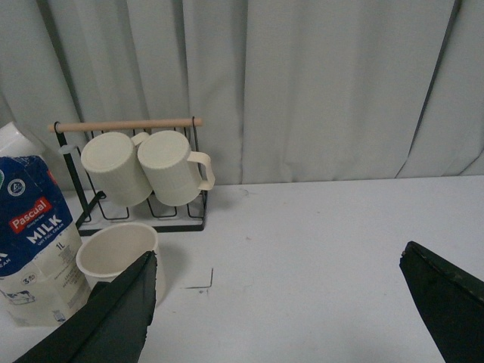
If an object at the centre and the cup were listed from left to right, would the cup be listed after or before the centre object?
before
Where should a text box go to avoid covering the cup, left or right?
right
